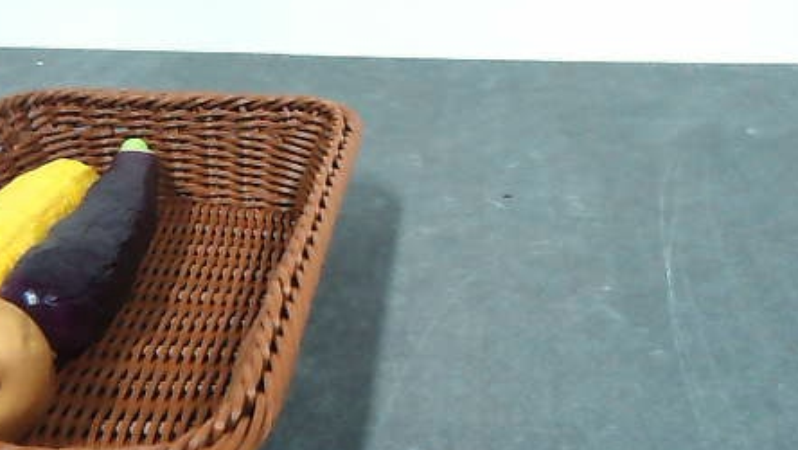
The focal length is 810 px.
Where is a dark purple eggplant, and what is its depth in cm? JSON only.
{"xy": [70, 281], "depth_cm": 30.7}
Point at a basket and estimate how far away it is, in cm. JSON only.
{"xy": [166, 405], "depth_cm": 30.7}
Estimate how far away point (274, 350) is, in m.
0.257
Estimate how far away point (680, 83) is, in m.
0.679
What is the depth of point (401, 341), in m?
0.368
